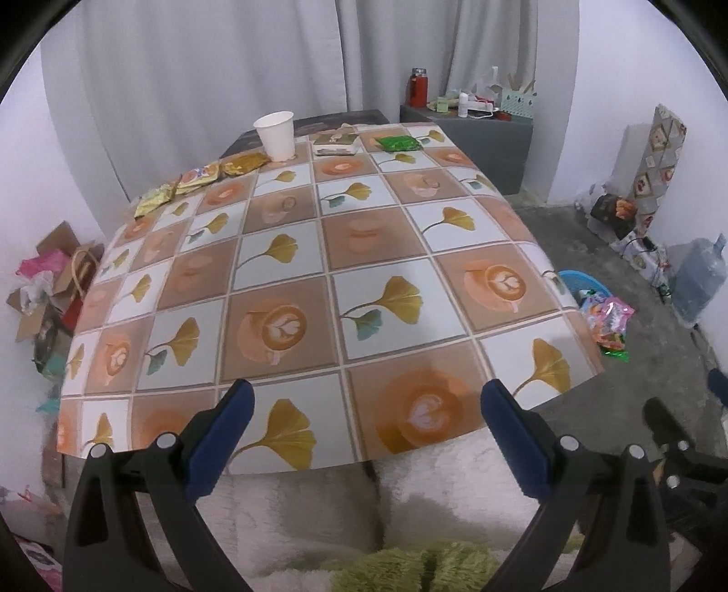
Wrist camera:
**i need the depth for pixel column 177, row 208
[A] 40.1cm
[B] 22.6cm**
[A] 40.1cm

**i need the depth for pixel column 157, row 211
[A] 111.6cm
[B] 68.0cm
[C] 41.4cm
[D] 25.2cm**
[C] 41.4cm

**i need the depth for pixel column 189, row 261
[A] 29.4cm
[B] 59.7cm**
[A] 29.4cm

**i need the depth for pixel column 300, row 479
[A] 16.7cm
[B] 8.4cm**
[A] 16.7cm

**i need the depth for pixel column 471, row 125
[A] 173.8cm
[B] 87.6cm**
[B] 87.6cm

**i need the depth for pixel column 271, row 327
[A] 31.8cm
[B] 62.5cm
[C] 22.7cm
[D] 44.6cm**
[C] 22.7cm

